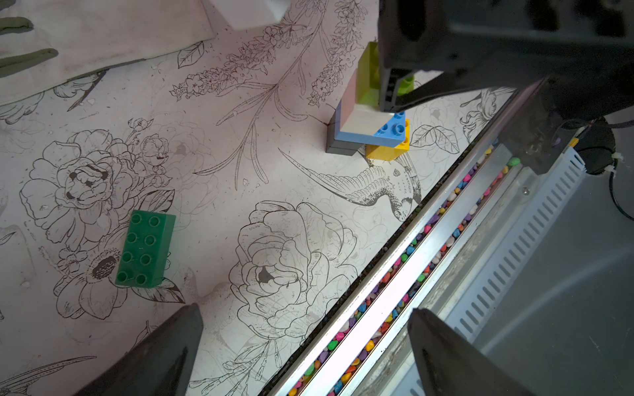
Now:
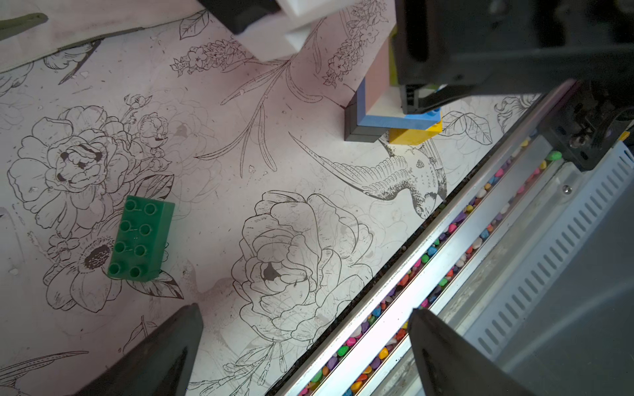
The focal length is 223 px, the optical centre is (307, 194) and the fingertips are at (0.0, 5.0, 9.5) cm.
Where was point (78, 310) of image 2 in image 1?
[86, 318]
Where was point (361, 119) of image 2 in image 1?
[337, 134]
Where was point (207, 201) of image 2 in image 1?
[206, 212]
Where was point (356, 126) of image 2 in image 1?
[334, 140]
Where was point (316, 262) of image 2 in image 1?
[306, 264]
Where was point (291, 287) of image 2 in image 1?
[284, 288]
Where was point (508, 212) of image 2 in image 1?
[476, 212]
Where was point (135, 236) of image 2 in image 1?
[140, 246]
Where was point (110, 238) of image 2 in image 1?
[116, 249]
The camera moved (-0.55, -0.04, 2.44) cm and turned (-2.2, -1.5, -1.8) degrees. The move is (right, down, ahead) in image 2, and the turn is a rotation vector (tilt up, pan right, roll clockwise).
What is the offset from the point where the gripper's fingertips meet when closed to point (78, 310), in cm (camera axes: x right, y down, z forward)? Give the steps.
Match in image 1: (86, 318)
Lens distortion: small
Corrected for the turn = (86, 318) rotated by (2.2, 1.5, 1.8) degrees = (98, 298)
Shift in x = 98 - 78 = 20 px
Pixels from centre = 98 - 307 = -209 px
Depth = (focal length · move right - pixels from centre · move ahead) / shift = (223 · (-0.55) - (-209) · 2.44) / 20 = (-122.65 - (-509.96)) / 20 = 387.31 / 20 = 19.4 cm
Right of the camera ≈ -20.0 cm
Down from the camera ≈ 9.5 cm
From the fingertips = (right, down, depth) - fingertips = (-20.0, 9.5, 19.4) - (0.0, 5.0, 9.5) = (-20.0, 4.5, 9.9) cm
Is that point where the fingertips would close? no
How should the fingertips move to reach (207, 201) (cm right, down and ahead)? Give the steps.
Match in image 1: (206, 212)
Lens distortion: small
Corrected for the turn = (206, 212) rotated by (2.2, 1.5, 1.8) degrees = (213, 200)
Shift in x = 213 - 207 = 6 px, too small to triangulate
Estimated depth ≈ 20.9 cm
Right of the camera = (x - centre x) · depth / focal length = (207 - 307) · 20.9 / 223 = -9.4 cm
Down from the camera = (y - centre y) · depth / focal length = (201 - 194) · 20.9 / 223 = 0.7 cm
From the fingertips = (right, down, depth) - fingertips = (-9.4, 0.7, 20.9) - (0.0, 5.0, 9.5) = (-9.4, -4.3, 11.4) cm
Is that point where the fingertips would close? no
